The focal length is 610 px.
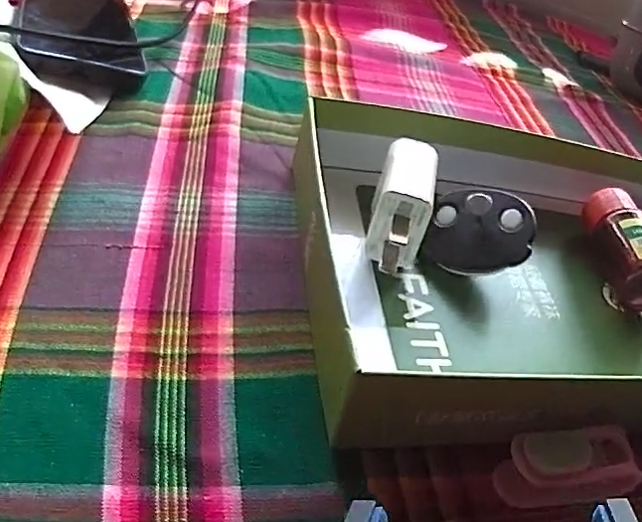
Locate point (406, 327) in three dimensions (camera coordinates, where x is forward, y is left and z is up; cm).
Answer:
(21.3, -3.0, -2.3)

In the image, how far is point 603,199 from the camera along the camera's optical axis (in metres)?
0.27

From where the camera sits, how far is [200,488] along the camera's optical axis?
0.522ft

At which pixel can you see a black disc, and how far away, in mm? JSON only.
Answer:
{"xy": [483, 230], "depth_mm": 235}

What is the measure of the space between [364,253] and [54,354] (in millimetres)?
121

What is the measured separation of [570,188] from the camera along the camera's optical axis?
29.5 cm

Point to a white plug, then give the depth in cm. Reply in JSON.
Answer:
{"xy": [401, 200], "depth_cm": 21.7}

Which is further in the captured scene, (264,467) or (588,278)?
(588,278)

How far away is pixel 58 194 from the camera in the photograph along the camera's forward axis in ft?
0.78

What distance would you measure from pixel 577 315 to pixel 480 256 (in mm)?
50

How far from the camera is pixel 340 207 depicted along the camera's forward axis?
0.26 meters

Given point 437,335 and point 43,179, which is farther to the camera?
point 43,179

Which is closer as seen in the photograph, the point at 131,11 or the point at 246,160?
the point at 246,160

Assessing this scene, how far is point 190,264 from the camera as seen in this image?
222 millimetres

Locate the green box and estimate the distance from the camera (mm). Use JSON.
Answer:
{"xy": [586, 396], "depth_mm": 168}

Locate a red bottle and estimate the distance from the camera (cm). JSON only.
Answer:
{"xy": [633, 250], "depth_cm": 23.7}

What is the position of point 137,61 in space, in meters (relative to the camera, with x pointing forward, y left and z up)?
(0.308, 0.102, 0.107)

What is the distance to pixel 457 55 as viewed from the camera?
435 millimetres

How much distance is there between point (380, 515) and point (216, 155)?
19.9 centimetres

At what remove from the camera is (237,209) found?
9.78 inches

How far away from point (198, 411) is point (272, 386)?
1.00 inches
